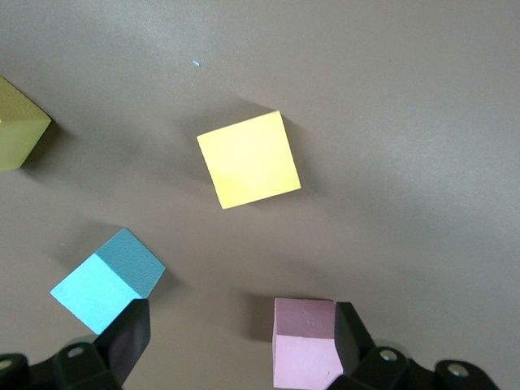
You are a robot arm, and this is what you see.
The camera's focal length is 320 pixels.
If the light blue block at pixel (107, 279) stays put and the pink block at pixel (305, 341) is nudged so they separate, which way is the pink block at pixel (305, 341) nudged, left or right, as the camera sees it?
right
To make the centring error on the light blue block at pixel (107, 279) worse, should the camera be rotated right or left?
right
